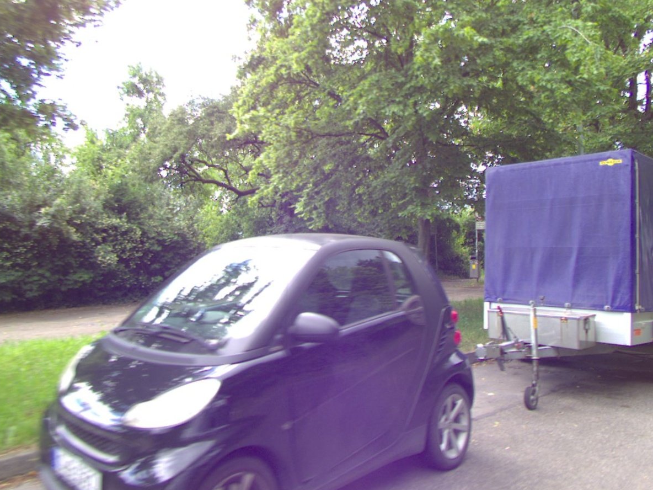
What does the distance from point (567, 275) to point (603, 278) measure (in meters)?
0.36

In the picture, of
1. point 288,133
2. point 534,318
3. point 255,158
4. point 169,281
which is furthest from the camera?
point 255,158

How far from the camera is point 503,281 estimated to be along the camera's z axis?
6539 mm

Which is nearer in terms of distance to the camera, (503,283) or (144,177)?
(503,283)

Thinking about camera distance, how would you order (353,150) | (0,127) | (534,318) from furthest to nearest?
(353,150) > (0,127) > (534,318)

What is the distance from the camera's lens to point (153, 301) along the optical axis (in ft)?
11.6

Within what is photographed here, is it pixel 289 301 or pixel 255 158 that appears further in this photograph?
pixel 255 158

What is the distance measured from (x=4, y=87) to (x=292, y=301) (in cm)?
419

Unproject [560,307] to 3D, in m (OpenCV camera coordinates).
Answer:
(2.45, 0.63, 6.00)

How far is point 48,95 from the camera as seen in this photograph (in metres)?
5.64

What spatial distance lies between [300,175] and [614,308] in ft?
26.3

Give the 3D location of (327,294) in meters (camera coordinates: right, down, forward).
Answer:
(0.00, 0.42, 4.83)

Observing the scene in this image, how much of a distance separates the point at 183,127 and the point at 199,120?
2.66 ft

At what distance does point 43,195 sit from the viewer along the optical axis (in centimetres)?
1350

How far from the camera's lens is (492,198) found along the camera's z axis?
6.68 metres

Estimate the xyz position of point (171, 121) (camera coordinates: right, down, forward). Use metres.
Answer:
(-5.51, -4.20, 18.97)

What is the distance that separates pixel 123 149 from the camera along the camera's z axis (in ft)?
66.7

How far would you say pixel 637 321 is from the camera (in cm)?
556

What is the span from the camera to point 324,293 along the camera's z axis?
4711mm

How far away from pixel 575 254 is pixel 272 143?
5638 millimetres

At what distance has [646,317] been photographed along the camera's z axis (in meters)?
5.82

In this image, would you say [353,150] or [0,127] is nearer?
[0,127]

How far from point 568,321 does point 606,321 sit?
1.55 feet
